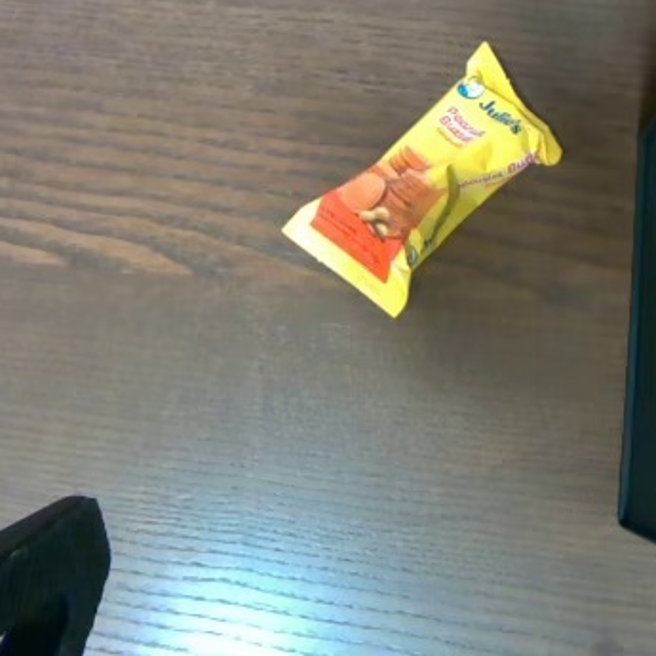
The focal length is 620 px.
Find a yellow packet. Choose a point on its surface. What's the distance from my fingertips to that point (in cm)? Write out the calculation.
Where the fingertips would meet: pixel (379, 533), depth ≈ 9.5 cm
Yellow packet: pixel (383, 219), depth ≈ 25.8 cm
Ahead = object depth − fingertip depth = 25.8 − 9.5 = 16.3 cm
Right of the fingertips ≈ 0.0 cm
Down from the fingertips ≈ -7.3 cm
Total distance = √(ahead² + right² + down²) = √(16.3² + 0.0² + (-7.3)²) = 17.9 cm
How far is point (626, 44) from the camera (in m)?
0.30
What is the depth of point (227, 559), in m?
0.26
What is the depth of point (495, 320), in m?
0.28
